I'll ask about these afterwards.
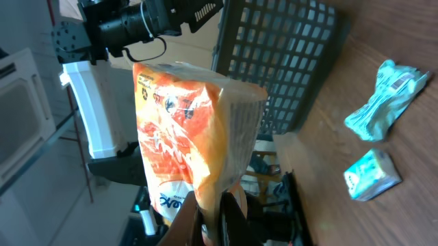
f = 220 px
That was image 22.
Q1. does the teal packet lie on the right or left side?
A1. right

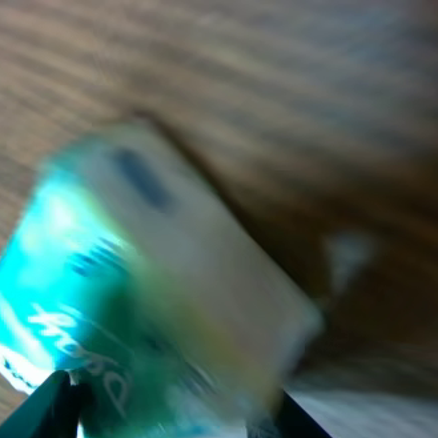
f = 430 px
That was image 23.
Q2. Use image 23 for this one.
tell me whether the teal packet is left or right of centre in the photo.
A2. left

